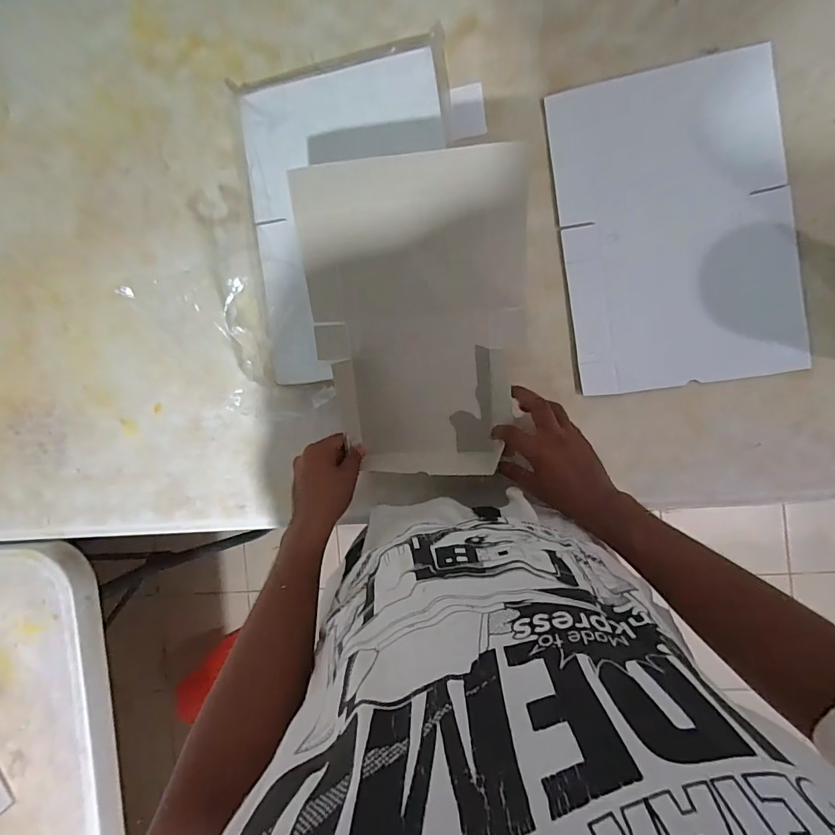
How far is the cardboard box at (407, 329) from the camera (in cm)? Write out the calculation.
Edges: (411, 153), (411, 474)
Physical size: about 34.6 cm
Apparent size = 474 - 153 = 321 px
Focal length: about 450 px
Depth = focal length * physical size / apparent size = 450 * 34.6 / 321 = 48.5 cm
